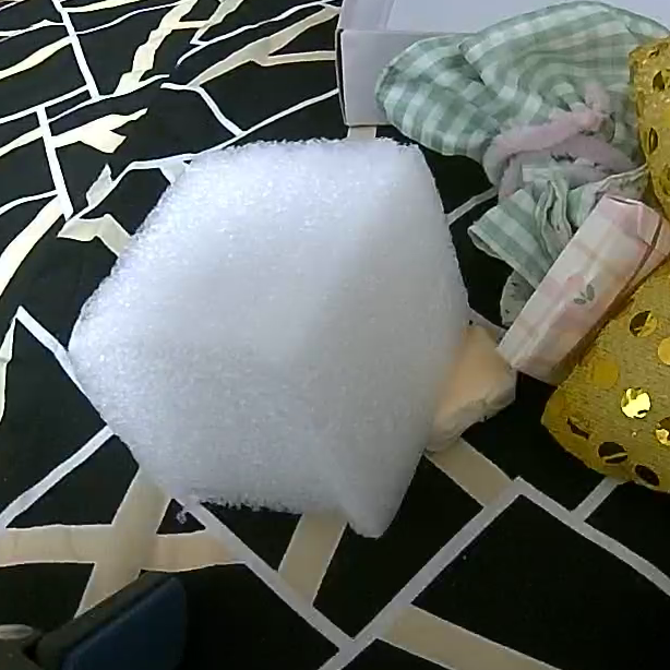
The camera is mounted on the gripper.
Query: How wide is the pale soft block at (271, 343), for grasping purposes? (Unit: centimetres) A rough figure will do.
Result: ~7 centimetres.
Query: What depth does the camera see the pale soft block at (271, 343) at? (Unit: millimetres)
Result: ~129 millimetres.
